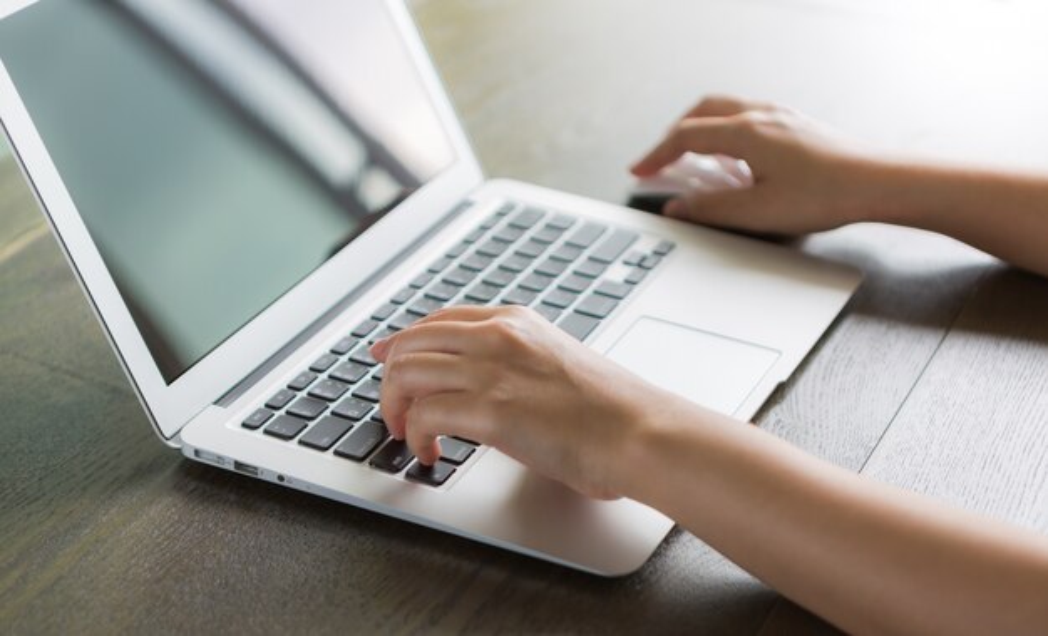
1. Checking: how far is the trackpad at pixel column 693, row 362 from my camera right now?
99.0cm
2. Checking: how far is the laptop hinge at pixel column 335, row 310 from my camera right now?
104.4cm
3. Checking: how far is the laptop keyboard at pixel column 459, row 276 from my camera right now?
106.6cm
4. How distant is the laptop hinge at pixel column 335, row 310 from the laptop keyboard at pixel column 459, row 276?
6.7cm
